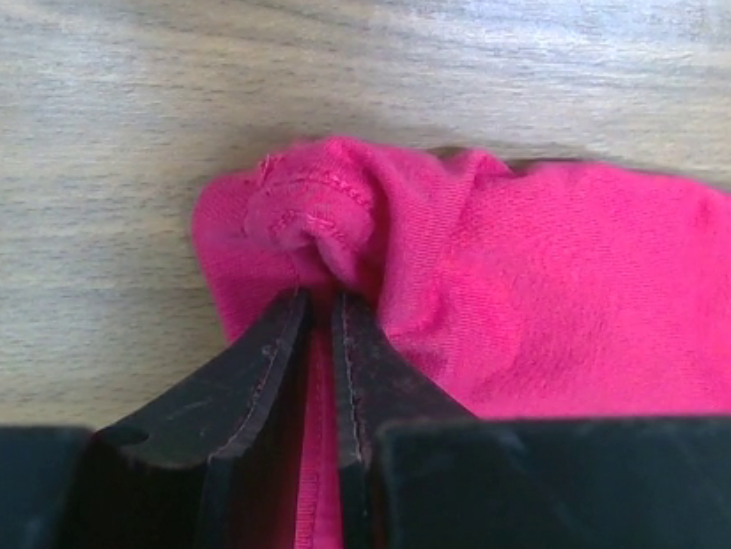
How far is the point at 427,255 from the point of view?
14.3 cm

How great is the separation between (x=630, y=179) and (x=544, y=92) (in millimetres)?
28

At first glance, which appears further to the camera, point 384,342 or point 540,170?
point 540,170

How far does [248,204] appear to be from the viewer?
0.137 meters

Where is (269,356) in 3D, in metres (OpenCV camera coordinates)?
(-0.014, 0.012, 0.105)

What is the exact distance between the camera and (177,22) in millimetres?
129

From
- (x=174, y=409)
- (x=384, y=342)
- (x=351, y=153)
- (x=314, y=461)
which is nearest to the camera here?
(x=174, y=409)

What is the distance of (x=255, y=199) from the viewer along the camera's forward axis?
0.135 meters

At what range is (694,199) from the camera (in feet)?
0.516

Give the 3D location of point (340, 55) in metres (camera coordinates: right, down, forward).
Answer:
(-0.005, -0.044, 0.137)

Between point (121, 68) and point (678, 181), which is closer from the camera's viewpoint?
point (121, 68)

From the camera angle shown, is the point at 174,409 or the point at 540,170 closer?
the point at 174,409

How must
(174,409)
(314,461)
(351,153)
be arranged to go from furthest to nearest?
1. (314,461)
2. (351,153)
3. (174,409)

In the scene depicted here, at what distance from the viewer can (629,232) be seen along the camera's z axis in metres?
0.156

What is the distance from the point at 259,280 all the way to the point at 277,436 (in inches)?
2.10

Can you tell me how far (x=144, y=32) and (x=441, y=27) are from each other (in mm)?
59

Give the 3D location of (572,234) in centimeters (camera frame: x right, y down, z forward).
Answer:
(4.6, -0.9, 15.3)

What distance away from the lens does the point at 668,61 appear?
0.497 ft

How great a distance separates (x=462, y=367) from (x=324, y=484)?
42 mm

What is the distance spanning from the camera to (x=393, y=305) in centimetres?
14.2

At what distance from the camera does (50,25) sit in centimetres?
12.5

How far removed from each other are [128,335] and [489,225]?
81 millimetres

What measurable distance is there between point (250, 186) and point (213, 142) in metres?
0.012
